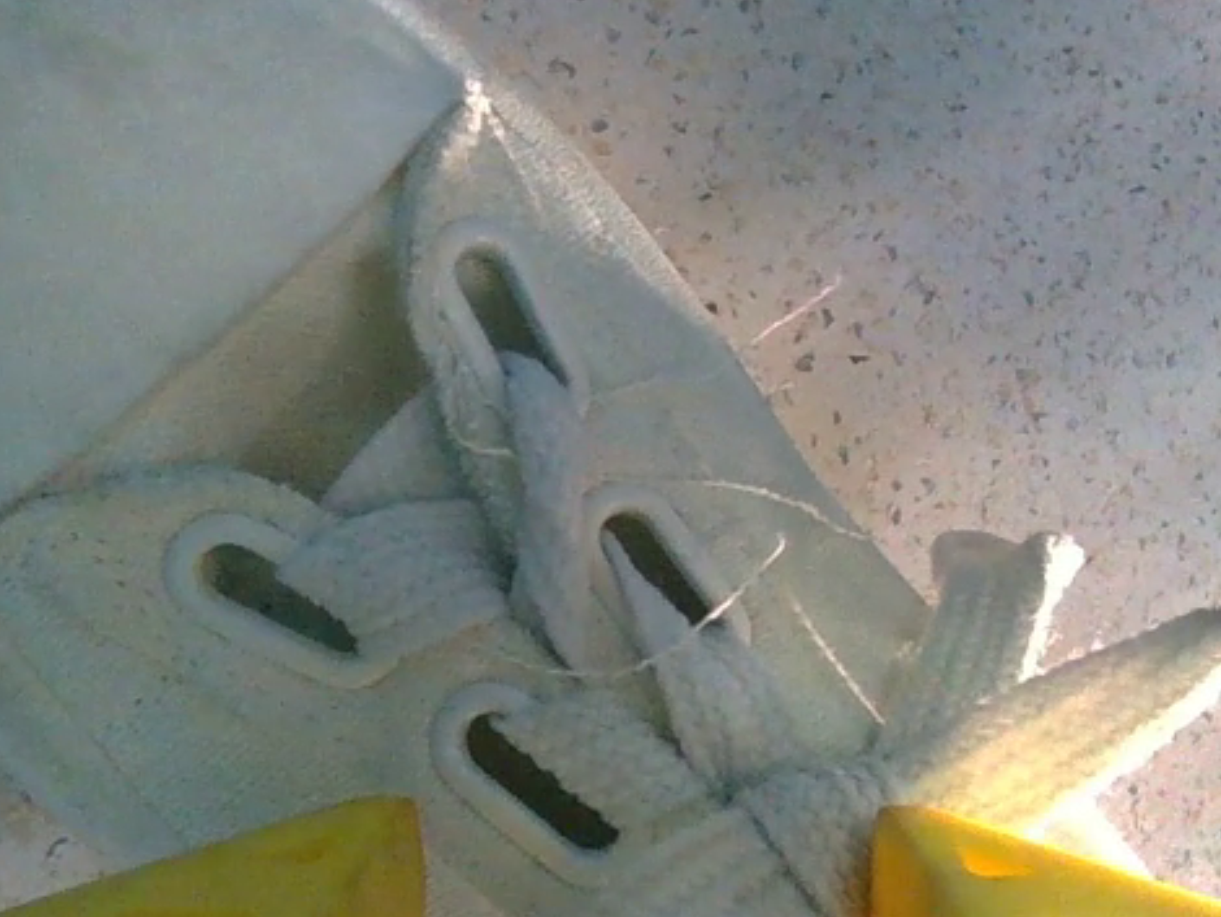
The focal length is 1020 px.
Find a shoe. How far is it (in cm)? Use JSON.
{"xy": [284, 450], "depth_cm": 10.0}
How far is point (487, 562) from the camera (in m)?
0.098
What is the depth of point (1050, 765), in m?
0.094
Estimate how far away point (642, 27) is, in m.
0.169
